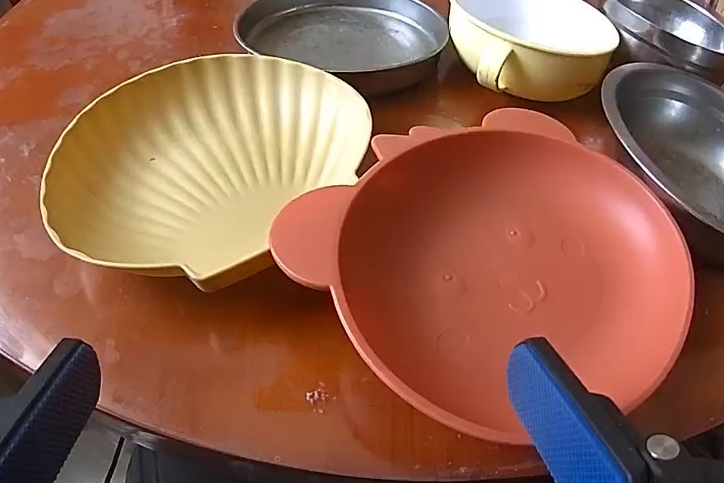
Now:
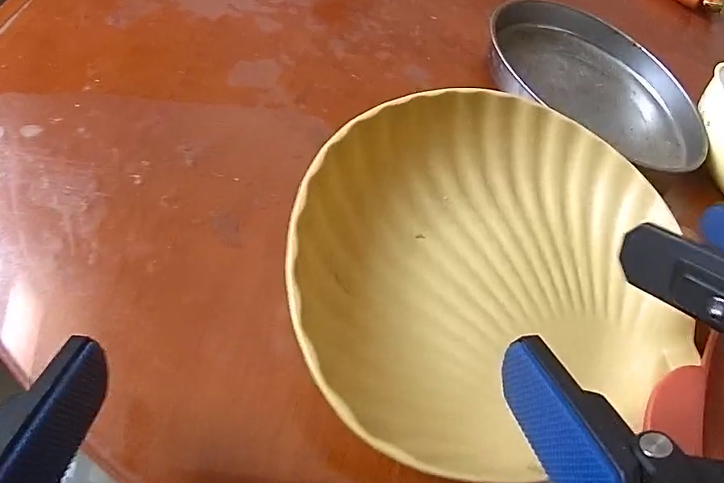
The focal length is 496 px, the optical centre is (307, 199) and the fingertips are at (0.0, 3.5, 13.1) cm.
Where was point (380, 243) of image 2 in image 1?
[122, 164]
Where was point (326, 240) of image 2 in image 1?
[80, 170]
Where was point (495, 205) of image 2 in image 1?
[215, 128]
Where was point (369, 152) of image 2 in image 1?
[114, 115]
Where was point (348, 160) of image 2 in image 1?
[98, 121]
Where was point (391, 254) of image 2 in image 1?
[130, 170]
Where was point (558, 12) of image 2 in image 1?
out of view
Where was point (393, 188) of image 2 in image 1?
[134, 132]
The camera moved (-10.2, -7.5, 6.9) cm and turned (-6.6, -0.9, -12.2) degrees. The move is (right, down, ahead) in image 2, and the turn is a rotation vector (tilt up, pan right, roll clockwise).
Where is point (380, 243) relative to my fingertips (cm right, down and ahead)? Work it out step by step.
In image 1: (122, 164)
Lens distortion: small
Without the rotation = (122, 164) rotated by (6.6, 0.9, 12.2) degrees = (145, 68)
Disparity in x = 145 − 380 = -235 px
Pixels from centre = 145 − 307 = -162 px
Depth = (focal length × move right − pixels from centre × move ahead) ÷ disparity = (496 × (-10.2) − (-162) × 6.9) ÷ (-235) = (-5059.2 − (-1117.8)) ÷ (-235) = -3941.4 ÷ (-235) = 16.8 cm
Right of the camera = (x − centre x) × depth ÷ focal length = (380 − 307) × 16.8 ÷ 496 = 2.5 cm
Down from the camera = (y − centre y) × depth ÷ focal length = (243 − 199) × 16.8 ÷ 496 = 1.5 cm
From the fingertips = (right, down, depth) − fingertips = (2.5, 1.5, 16.8) − (0.0, 3.5, 13.1) = (2.5, -2.0, 3.7) cm
Between the fingers? no
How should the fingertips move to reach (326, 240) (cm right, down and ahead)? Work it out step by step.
In image 1: (80, 170)
Lens distortion: too large to triangulate
Depth by eye ≈ 14.5 cm
Right of the camera = (x − centre x) × depth ÷ focal length = (326 − 307) × 14.5 ÷ 496 = 0.6 cm
Down from the camera = (y − centre y) × depth ÷ focal length = (240 − 199) × 14.5 ÷ 496 = 1.2 cm
From the fingertips = (right, down, depth) − fingertips = (0.6, 1.2, 14.5) − (0.0, 3.5, 13.1) = (0.6, -2.3, 1.4) cm
Between the fingers? no
